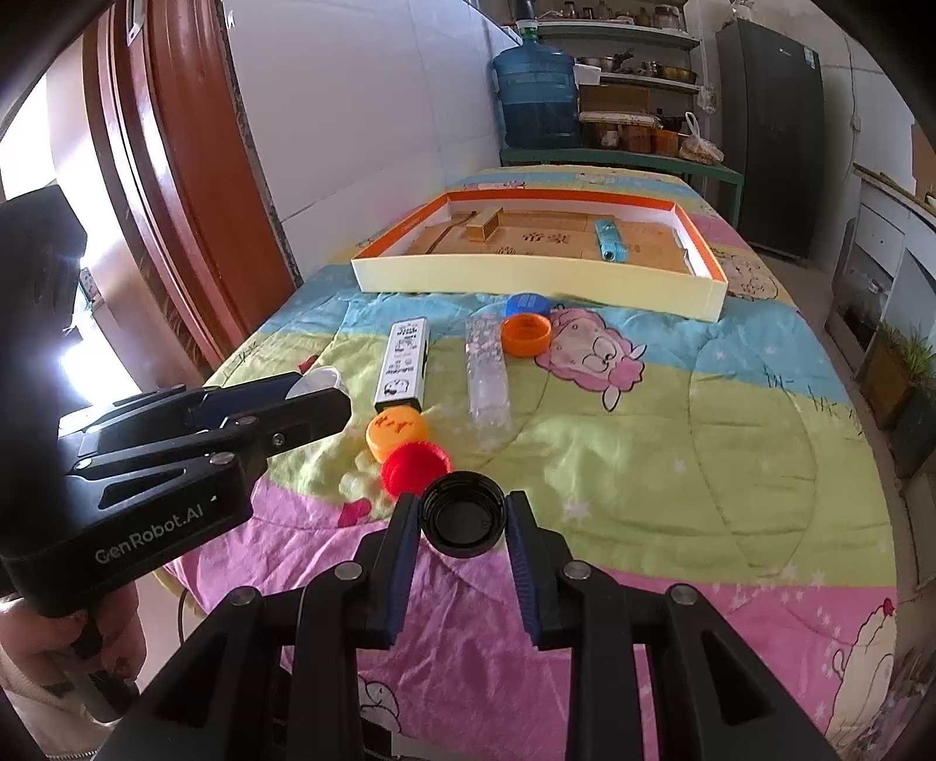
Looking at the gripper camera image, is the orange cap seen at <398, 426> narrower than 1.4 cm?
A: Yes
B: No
B
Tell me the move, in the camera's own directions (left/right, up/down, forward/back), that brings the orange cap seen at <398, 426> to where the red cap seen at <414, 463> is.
right 1.0 cm, down 1.6 cm, back 1.2 cm
